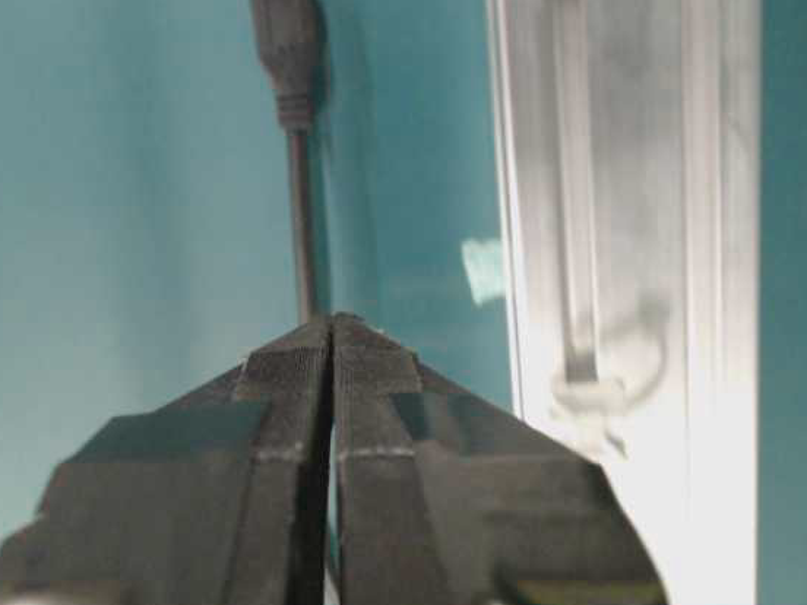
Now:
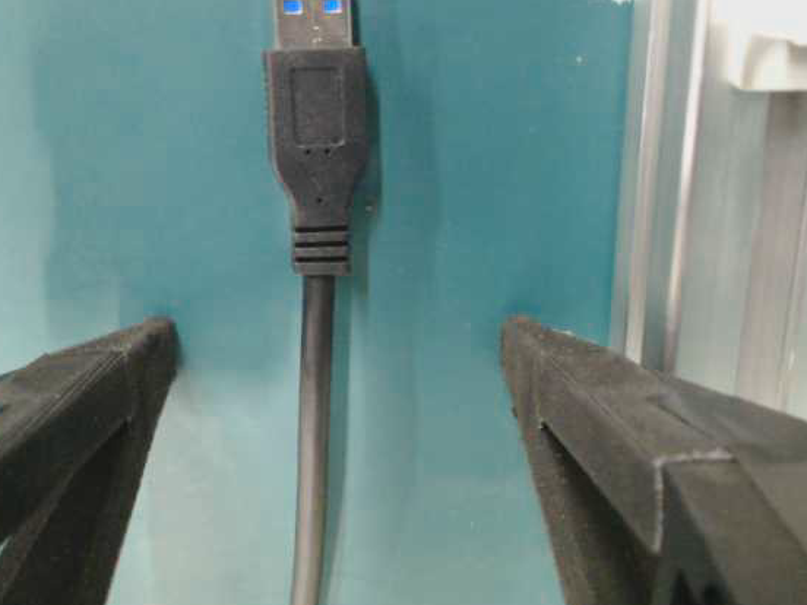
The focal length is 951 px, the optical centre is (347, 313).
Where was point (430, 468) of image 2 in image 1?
[388, 266]
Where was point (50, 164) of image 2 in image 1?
[124, 77]
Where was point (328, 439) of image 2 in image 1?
[316, 248]
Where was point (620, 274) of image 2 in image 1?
[493, 114]
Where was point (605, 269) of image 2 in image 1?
[486, 114]
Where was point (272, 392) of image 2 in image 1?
[277, 220]
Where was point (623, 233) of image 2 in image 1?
[491, 86]
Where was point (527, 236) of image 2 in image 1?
[431, 96]
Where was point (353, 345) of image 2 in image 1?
[326, 182]
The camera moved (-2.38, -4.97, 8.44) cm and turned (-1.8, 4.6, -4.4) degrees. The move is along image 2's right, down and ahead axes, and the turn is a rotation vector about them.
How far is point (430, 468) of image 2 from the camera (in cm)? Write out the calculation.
In image 1: (388, 266)
Lens distortion: small
With the camera's turn undone = (388, 266) rotated by (1.8, -4.6, 4.4) degrees = (316, 236)
Parallax in y = 236 − 468 = -232 px
Pixels from centre = 236 − 313 = -77 px
Depth = (focal length × move down − pixels from centre × move ahead) ÷ parallax = (951 × (-4.97) − (-77) × 8.44) ÷ (-232) = (-4726.47 − (-649.88)) ÷ (-232) = -4076.59 ÷ (-232) = 17.6 cm
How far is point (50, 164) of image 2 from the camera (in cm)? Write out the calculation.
In image 1: (124, 77)
Lens distortion: small
With the camera's turn undone = (124, 77) rotated by (1.8, -4.6, 4.4) degrees = (60, 20)
Parallax in y = 20 − 164 = -144 px
Pixels from centre = 20 − 313 = -293 px
Depth = (focal length × move down − pixels from centre × move ahead) ÷ parallax = (951 × (-4.97) − (-293) × 8.44) ÷ (-144) = (-4726.47 − (-2472.92)) ÷ (-144) = -2253.55 ÷ (-144) = 15.6 cm
